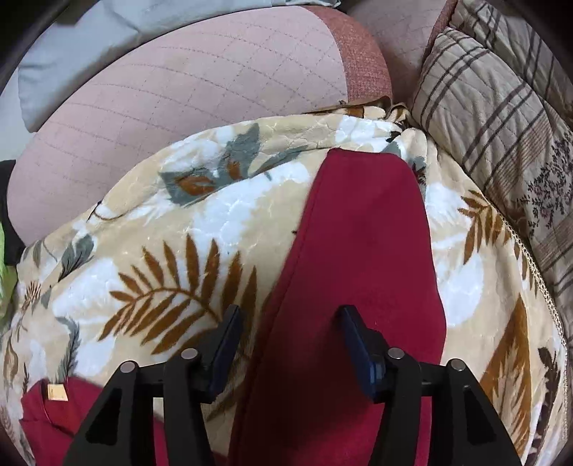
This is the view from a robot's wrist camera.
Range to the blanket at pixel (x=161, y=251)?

Around 0.158 meters.

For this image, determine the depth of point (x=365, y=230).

Around 0.149 meters.

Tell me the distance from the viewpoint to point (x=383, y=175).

Around 0.169 meters.

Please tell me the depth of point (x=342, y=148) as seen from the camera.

Around 0.197 meters.

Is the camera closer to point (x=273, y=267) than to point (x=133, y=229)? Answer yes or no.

Yes.

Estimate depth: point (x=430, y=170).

Around 0.182 meters.

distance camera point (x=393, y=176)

Around 0.168 meters.

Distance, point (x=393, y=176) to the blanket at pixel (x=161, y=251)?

Around 0.204 meters.

